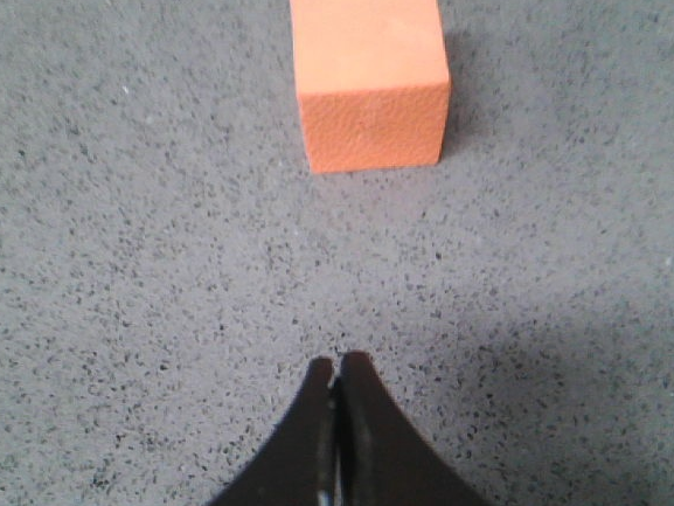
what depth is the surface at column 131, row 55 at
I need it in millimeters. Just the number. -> 300
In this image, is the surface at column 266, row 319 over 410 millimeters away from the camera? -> no
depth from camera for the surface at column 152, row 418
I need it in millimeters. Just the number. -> 227
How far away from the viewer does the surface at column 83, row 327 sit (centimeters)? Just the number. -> 24.3
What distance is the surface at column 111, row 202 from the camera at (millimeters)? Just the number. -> 266
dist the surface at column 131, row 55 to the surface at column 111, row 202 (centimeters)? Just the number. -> 8.7
